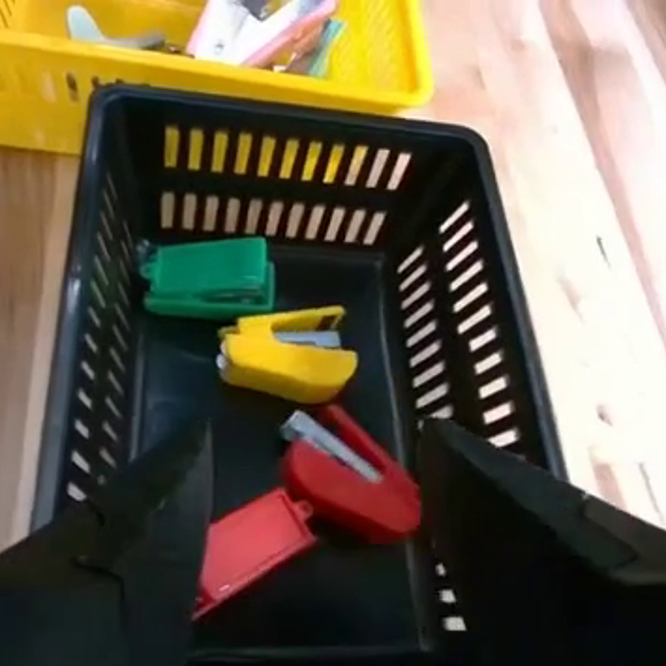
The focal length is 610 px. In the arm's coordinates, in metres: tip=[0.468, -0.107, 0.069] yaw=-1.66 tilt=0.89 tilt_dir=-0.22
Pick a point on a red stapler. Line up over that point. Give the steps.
Red stapler: pixel (353, 475)
Where the gripper would land: (276, 512)
Error right in the picture ≈ 0.022 m
Error up in the picture ≈ 0.011 m
Picture right, in the arm's axes = (cos(yaw), sin(yaw)) = (cos(-1.66), sin(-1.66)) = (-0.089, -0.996)
Picture up, in the arm's axes = (-sin(yaw), cos(yaw)) = (0.996, -0.089)
Move = error right × picture right + error up × picture up = 0.022 × (-0.089, -0.996) + 0.011 × (0.996, -0.089) = (0.009, -0.023) m
New position = tip + move = (0.468, -0.107) + (0.009, -0.023) = (0.477, -0.130) m
Distance to move = √(0.009² + (-0.023)²) = 0.025 m
Lined up to begin with (within 0.02 m)? 0.025 ≥ 0.02, so no
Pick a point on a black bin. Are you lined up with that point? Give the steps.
Black bin: pixel (453, 282)
Where the gripper would land: (276, 512)
Error right in the picture ≈ 0.050 m
Error up in the picture ≈ 0.065 m
Picture right, in the arm's axes = (cos(yaw), sin(yaw)) = (cos(-1.66), sin(-1.66)) = (-0.089, -0.996)
Picture up, in the arm's axes = (-sin(yaw), cos(yaw)) = (0.996, -0.089)
Move = error right × picture right + error up × picture up = 0.050 × (-0.089, -0.996) + 0.065 × (0.996, -0.089) = (0.060, -0.056) m
New position = tip + move = (0.468, -0.107) + (0.060, -0.056) = (0.528, -0.163) m
Distance to move = √(0.060² + (-0.056)²) = 0.082 m
Lined up (within 0.02 m)? 0.082 ≥ 0.02, so no
